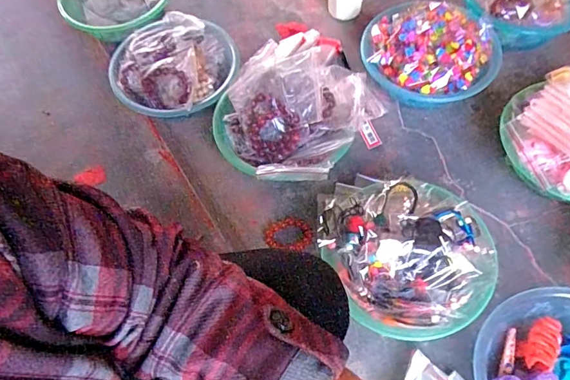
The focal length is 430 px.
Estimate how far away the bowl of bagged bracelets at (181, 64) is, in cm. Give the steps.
Edges: (109, 64), (239, 64)
Physical span ≈ 24.8 cm
Span in the image = 239 − 109 = 130 px
Depth = focal length × physical span ÷ span in the image = 430 × 24.8 ÷ 130 = 82.0 cm
